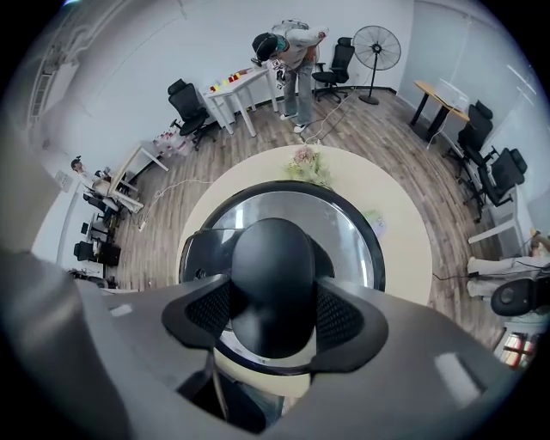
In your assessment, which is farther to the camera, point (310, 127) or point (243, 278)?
point (310, 127)

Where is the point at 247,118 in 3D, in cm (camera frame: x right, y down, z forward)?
(-38.6, -138.8, 157.2)

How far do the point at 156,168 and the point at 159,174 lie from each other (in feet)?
1.323

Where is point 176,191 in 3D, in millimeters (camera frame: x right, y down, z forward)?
(-1667, -417, 1892)

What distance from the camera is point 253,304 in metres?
0.069

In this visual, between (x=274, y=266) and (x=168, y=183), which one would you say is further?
(x=168, y=183)

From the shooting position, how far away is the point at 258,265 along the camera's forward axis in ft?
0.238

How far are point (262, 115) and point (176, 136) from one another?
66.94 inches

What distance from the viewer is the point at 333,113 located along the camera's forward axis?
1696mm

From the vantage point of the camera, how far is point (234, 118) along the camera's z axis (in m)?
2.213

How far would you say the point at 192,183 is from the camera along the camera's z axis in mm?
1838

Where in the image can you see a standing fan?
[377,47]

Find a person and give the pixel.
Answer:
(288, 51)

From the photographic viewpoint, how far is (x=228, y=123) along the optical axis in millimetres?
1894

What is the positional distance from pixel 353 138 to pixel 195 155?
8.799ft

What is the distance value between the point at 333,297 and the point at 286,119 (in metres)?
2.453

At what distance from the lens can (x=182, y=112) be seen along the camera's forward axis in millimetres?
1739

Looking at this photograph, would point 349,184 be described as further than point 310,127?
No

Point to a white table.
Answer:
(233,85)

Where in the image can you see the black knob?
[273, 259]

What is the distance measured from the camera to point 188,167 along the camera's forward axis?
205.8 cm
